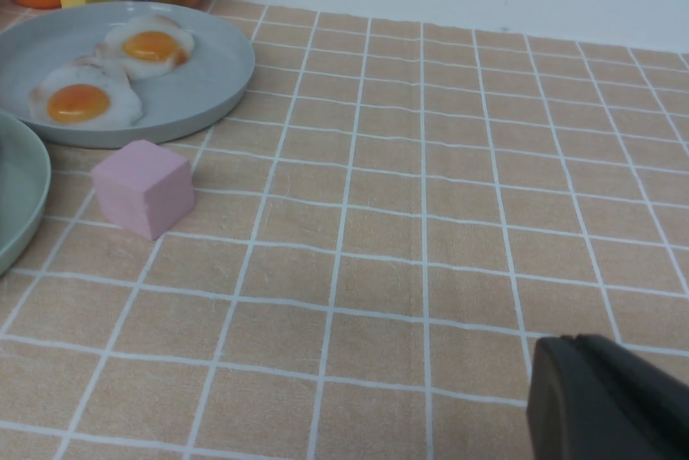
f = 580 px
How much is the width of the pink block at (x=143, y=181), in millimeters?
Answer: 55 mm.
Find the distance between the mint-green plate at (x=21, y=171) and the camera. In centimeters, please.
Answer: 33.3 cm.
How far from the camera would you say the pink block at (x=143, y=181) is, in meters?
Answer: 0.293 m.
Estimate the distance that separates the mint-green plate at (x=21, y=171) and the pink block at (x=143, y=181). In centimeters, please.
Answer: 9.2 cm.
